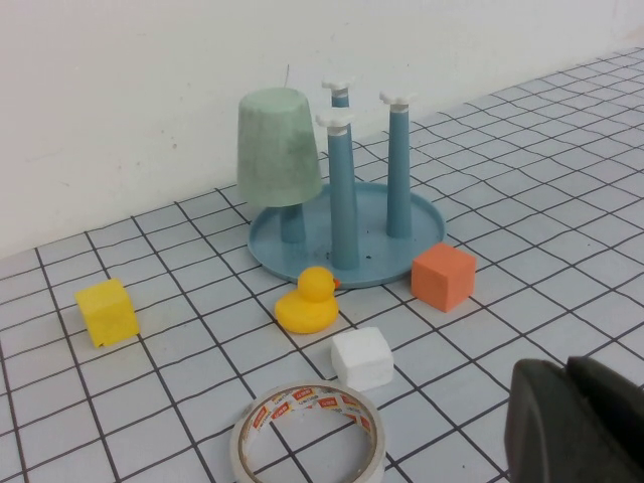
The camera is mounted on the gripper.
Query: Need the cup at x=277, y=146's length. Measure in centimeters.
Result: about 10.5 cm
Query: Do you know how wide the cup at x=277, y=146 is? Measure in centimeters.
Result: about 7.1 cm
